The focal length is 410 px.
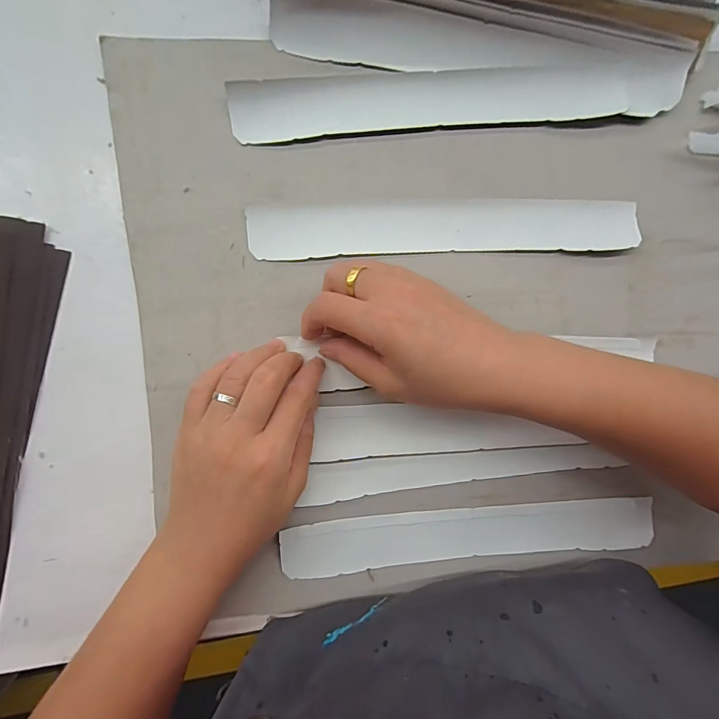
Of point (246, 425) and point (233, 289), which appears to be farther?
point (233, 289)

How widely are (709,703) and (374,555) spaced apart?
0.571 ft

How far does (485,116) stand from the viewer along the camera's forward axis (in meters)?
0.270

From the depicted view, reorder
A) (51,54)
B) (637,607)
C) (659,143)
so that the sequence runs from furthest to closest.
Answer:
(659,143)
(51,54)
(637,607)

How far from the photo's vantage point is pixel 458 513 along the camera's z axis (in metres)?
0.288

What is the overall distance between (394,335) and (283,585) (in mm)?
187

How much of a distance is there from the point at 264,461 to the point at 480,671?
0.133 metres

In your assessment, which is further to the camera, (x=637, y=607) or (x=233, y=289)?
(x=233, y=289)

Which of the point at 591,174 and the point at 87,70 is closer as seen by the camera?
the point at 87,70

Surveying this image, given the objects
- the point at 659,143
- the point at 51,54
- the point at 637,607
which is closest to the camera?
the point at 637,607

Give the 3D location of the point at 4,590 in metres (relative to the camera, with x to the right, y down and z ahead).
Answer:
(-0.221, 0.144, 0.256)

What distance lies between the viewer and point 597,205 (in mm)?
285

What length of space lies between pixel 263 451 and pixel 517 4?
302 mm

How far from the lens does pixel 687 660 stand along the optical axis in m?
0.171

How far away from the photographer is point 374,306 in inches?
8.51

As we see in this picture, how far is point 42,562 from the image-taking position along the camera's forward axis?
0.263 m

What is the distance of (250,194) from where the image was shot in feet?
0.848

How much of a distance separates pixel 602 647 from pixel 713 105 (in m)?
0.346

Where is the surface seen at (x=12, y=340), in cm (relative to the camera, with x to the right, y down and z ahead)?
(-20.7, -1.1, 24.5)

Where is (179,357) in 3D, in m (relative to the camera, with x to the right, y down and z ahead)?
(-0.114, -0.001, 0.260)

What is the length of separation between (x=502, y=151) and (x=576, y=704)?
0.968 feet

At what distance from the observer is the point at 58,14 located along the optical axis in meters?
0.237

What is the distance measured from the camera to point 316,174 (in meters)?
0.262
